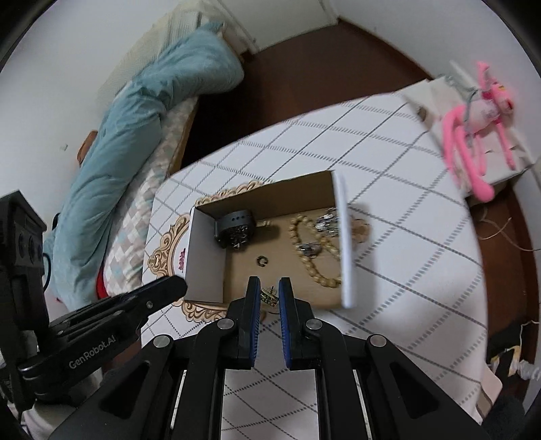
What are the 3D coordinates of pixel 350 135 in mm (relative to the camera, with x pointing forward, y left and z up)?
(258, -116, 133)

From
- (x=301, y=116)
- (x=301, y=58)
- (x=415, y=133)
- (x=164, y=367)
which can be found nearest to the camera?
(x=164, y=367)

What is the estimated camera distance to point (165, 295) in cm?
13.5

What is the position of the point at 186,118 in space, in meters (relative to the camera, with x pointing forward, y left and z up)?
(0.659, 0.309, 0.419)

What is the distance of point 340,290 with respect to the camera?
0.205 metres

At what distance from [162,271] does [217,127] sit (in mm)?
1170

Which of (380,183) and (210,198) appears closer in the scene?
(380,183)

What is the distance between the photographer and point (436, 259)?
165 mm

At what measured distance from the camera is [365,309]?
0.188 metres

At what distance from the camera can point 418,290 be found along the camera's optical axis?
167 mm

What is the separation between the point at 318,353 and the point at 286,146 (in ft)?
0.978

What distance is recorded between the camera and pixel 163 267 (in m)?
0.360

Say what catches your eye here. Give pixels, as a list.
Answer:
- small gold earring (269, 296)

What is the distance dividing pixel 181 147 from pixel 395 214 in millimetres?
665

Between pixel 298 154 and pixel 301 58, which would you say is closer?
pixel 298 154

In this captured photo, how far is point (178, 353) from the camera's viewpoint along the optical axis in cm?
6.3

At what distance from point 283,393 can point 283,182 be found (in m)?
0.242

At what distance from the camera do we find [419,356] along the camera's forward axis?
0.141 metres
